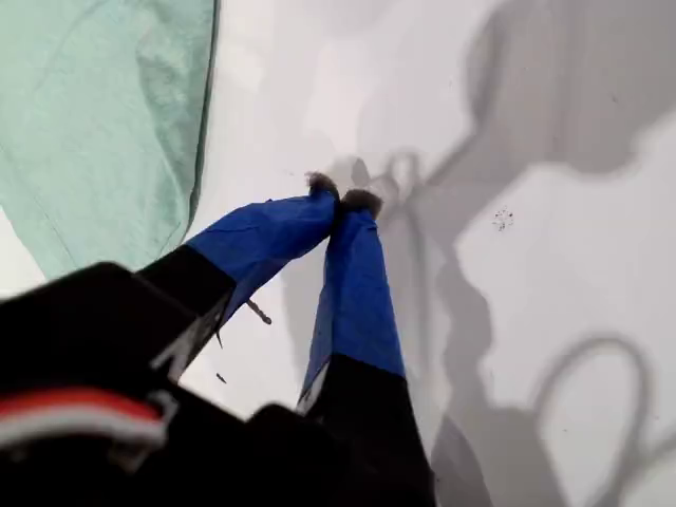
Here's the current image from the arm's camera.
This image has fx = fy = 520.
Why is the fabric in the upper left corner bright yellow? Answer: It isn't yellow; the fabric in the upper left is a pale green or teal colour.
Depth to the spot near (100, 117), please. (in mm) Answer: about 271 millimetres
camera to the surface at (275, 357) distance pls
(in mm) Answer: about 239 millimetres
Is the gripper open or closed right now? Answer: The gripper is closed, with its fingertips touching or nearly touching.
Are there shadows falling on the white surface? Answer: Yes, there are.
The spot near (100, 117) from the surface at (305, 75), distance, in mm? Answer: about 125 millimetres
